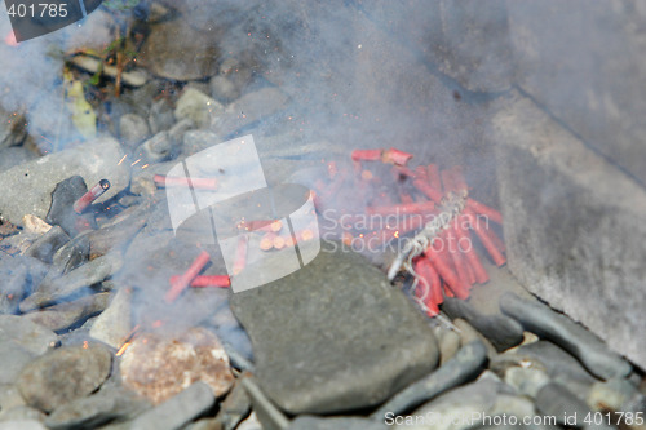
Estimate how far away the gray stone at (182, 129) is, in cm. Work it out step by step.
Endpoints: (191, 120), (171, 140)
Actual size ≈ 29.9 cm
Size in pixels = sqrt((191 - 171)^2 + (140 - 120)^2) = 28 px
Focal length ≈ 540 px
Depth = focal length * actual size / size in pixels = 540 * 29.9 / 28 = 576.6 cm
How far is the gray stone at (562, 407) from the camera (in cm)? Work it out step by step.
Endpoints: (536, 392), (586, 418)
Actual size ≈ 29.9 cm
Size in pixels = sqrt((586 - 536)^2 + (418 - 392)^2) = 56 px
Depth = focal length * actual size / size in pixels = 540 * 29.9 / 56 = 288.3 cm
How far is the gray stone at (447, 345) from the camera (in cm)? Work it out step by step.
Endpoints: (437, 325), (443, 363)
Actual size ≈ 23.8 cm
Size in pixels = sqrt((443 - 437)^2 + (363 - 325)^2) = 38 px
Depth = focal length * actual size / size in pixels = 540 * 23.8 / 38 = 338.2 cm
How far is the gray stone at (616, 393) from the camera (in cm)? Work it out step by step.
Endpoints: (586, 395), (640, 395)
Actual size ≈ 29.4 cm
Size in pixels = 640 - 586 = 54 px
Depth = focal length * actual size / size in pixels = 540 * 29.4 / 54 = 294.0 cm
